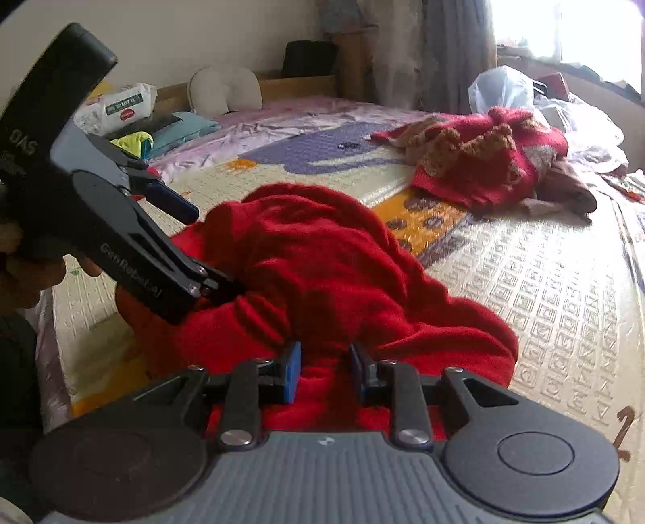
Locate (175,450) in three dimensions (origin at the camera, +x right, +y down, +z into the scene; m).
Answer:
(-0.031, 0.035, 0.049)

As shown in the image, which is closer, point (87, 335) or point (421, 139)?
point (87, 335)

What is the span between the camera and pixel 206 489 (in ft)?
0.133

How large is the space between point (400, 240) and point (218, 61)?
1.542 meters

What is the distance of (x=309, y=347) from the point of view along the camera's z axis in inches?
5.21

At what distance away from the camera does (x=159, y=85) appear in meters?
1.050

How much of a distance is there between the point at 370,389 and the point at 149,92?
3.843 ft

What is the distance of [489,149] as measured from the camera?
415 mm

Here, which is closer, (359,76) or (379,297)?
(379,297)

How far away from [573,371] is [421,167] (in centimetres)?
39.5

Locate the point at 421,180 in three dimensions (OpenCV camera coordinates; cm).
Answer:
(15.1, -15.4, 43.8)

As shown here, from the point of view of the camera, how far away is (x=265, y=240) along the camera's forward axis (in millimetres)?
167

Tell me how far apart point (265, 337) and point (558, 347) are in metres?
0.227

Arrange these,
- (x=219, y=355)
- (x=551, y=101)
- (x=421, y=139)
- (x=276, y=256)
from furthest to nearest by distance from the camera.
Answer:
(x=551, y=101) → (x=421, y=139) → (x=276, y=256) → (x=219, y=355)

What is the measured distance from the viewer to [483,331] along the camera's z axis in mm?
136

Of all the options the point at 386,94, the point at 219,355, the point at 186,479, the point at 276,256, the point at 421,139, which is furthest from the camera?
the point at 386,94

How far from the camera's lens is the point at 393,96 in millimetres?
1468

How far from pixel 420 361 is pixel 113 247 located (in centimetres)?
14.1

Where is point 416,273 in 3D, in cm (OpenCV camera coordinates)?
(4.9, -0.2, 15.7)

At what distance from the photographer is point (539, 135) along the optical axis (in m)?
0.414

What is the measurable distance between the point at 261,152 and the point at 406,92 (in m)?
1.253

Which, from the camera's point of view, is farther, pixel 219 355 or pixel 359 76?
pixel 359 76

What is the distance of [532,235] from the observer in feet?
1.066
